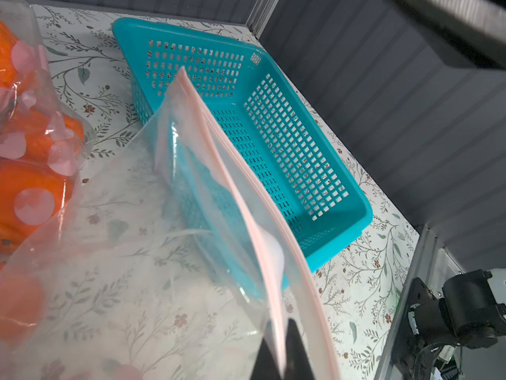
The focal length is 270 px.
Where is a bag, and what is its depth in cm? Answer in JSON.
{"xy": [132, 304], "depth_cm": 26.9}
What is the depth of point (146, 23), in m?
0.337
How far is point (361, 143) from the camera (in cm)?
74.8
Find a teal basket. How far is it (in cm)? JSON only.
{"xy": [252, 100], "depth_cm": 50.8}
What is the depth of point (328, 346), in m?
0.098
